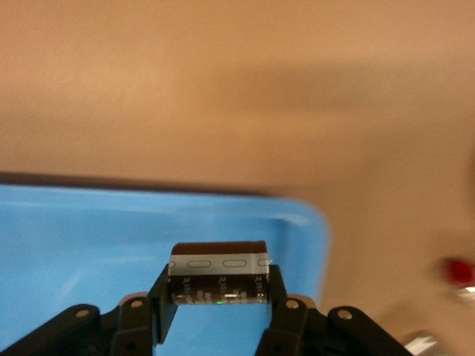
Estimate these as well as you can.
direction to move the blue tray at (91,246) to reach the capacitor at (218,274), left or right: right
depth from camera, the blue tray at (91,246) vs the capacitor at (218,274): farther
